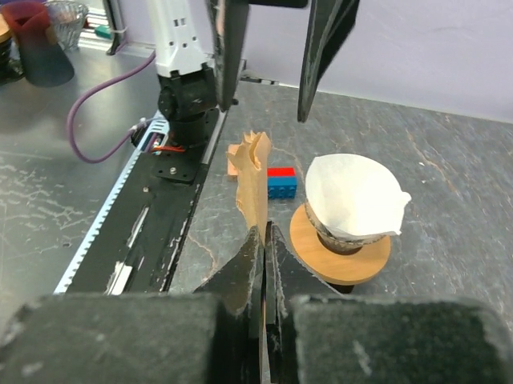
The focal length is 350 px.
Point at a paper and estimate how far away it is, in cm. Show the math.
Location: (357, 198)
Edge pixels: (307, 197), (410, 197)
Apparent size = 410 - 307 = 103 px
Real size ≈ 10.2 cm
Depth = focal length × real size / apparent size = 350 × 10.2 / 103 = 34.7 cm
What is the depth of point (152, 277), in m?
0.451
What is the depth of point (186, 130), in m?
0.569
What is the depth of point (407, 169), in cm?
63.5
